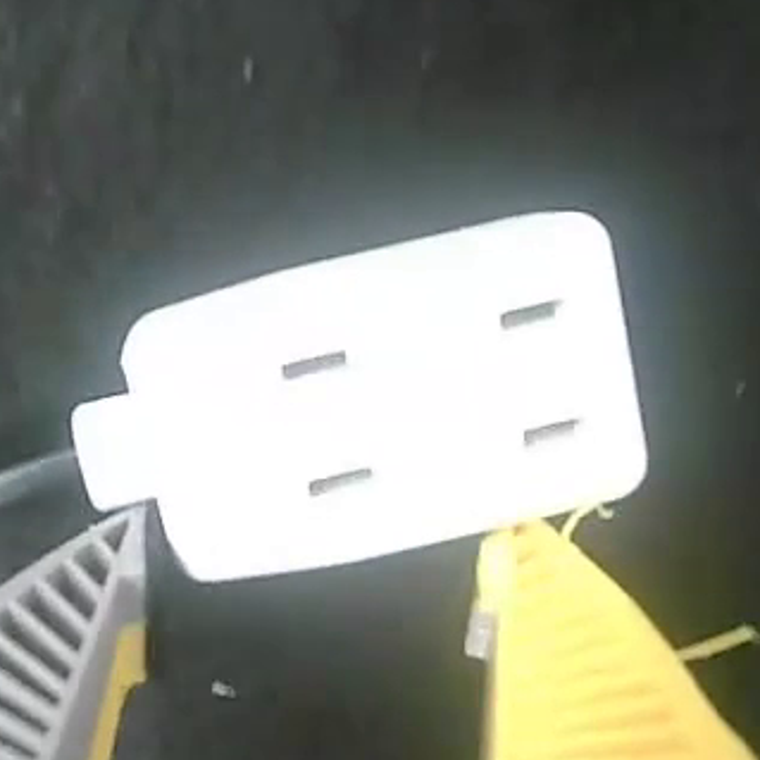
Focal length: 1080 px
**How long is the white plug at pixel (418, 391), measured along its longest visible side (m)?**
Maybe 0.062 metres.

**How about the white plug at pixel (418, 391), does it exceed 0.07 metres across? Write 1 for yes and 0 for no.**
0

